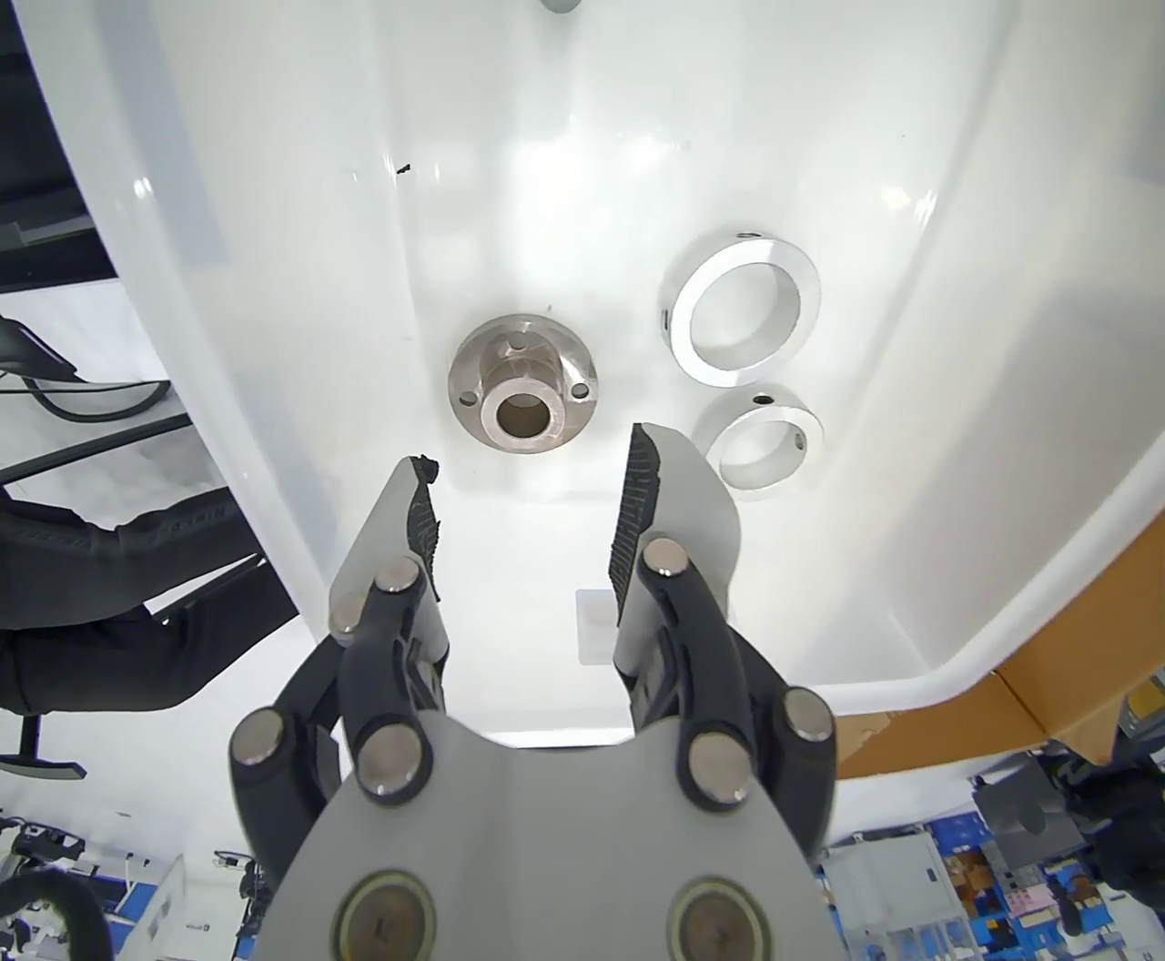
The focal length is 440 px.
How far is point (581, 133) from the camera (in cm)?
12.2
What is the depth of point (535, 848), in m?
0.050
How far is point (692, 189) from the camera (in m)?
0.131
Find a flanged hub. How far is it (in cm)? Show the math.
Location: (521, 385)
Opposite edges: (453, 408), (593, 361)
Span in pixels = √((593 − 453)² + (408 − 361)²) = 148 px
True span ≈ 5.5 cm
Depth = focal length × true span ÷ span in pixels = 440 × 5.5 ÷ 148 = 16.4 cm
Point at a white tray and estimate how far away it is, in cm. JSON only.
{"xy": [1002, 545], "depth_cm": 17.2}
